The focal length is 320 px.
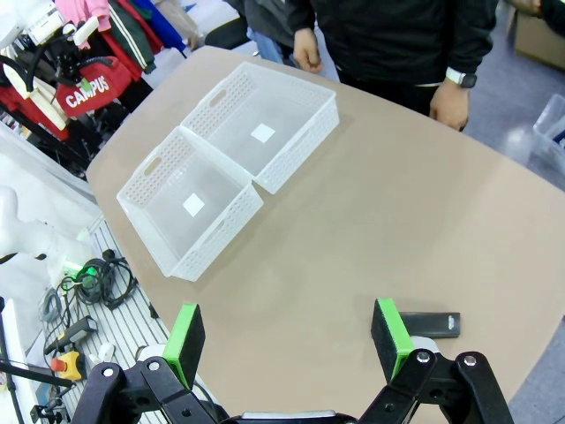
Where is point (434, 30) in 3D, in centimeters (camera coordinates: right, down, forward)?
(29.9, -36.8, 50.8)

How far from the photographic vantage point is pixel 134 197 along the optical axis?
678mm

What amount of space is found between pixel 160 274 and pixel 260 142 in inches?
13.21

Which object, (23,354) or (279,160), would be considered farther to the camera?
(23,354)

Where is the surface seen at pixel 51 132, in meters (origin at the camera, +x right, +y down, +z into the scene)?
(-1.554, -0.571, 1.704)

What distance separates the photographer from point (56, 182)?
1.74 meters

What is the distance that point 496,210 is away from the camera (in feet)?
1.33

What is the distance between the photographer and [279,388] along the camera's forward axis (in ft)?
1.38

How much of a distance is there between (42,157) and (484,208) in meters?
2.54

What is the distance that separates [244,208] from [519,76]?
76.71 inches

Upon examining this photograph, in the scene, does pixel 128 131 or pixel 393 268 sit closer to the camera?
pixel 393 268

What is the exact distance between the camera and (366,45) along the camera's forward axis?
614 mm

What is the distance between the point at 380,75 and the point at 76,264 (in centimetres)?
102.0

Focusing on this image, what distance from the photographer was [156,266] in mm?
614

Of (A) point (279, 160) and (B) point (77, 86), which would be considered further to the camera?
(B) point (77, 86)

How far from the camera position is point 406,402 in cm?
7.4

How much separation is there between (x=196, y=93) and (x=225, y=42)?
1379 mm

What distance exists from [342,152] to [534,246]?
36.0 cm

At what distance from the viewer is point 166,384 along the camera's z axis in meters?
0.08

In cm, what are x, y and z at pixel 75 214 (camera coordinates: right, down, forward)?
(-137.0, -2.0, 181.2)

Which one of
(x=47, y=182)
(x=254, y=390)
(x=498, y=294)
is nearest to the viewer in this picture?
(x=498, y=294)

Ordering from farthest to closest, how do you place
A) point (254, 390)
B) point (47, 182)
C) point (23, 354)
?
point (47, 182) → point (23, 354) → point (254, 390)

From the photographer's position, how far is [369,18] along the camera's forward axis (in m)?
0.54
